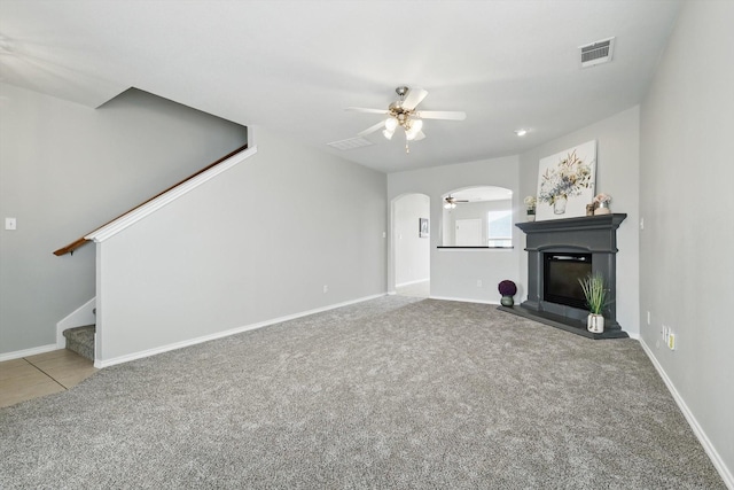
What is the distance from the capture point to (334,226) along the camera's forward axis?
5547 millimetres

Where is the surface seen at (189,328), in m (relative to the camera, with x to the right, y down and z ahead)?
(-1.93, 0.91, 3.59)

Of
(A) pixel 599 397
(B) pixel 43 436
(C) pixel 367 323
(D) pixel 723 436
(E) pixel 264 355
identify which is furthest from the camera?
(C) pixel 367 323

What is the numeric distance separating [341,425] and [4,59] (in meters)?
3.92

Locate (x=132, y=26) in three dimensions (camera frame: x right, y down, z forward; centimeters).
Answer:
(-163, -151, 228)

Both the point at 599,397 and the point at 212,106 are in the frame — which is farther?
the point at 212,106

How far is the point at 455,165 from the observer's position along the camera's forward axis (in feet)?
20.4

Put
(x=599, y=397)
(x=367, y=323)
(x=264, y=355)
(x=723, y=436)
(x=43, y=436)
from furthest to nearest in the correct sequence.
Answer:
(x=367, y=323) → (x=264, y=355) → (x=599, y=397) → (x=43, y=436) → (x=723, y=436)

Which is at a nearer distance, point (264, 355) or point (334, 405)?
point (334, 405)

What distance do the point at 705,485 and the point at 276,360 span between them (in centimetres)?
281

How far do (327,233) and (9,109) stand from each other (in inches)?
147

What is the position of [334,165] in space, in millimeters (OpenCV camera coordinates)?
(-552, -1337, 5566)

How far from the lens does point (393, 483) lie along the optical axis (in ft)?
4.79

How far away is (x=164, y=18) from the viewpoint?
2.21 metres

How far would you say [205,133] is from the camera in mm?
4691

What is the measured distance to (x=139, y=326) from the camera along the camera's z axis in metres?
3.18

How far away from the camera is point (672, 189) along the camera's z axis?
2.37 m

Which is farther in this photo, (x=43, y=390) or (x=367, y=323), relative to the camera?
(x=367, y=323)

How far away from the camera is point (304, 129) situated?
4309 mm

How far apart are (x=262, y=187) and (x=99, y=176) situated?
1.75m

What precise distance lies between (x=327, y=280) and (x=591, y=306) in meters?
3.63

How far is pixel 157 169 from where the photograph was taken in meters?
4.19

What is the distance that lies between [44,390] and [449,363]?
10.4 ft
